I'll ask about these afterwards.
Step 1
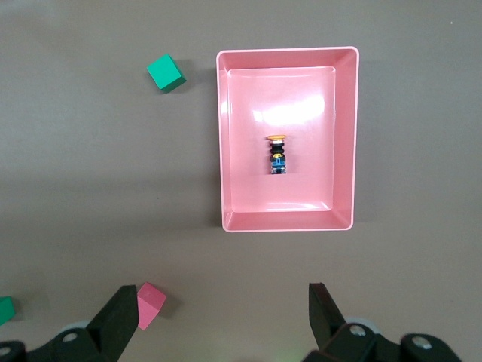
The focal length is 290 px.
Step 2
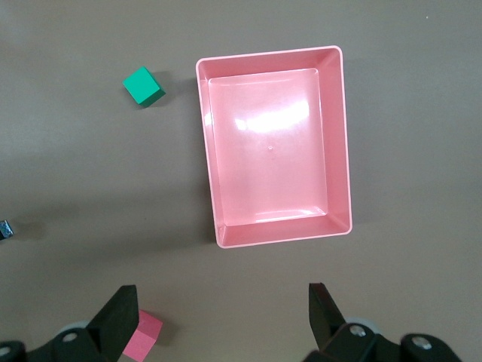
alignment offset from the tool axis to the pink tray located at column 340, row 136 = Right by 18.6 cm, then up by 10.0 cm.
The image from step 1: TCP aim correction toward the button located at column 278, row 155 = Right by 8.5 cm, then up by 6.3 cm.
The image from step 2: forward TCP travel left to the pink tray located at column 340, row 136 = 36.1 cm.
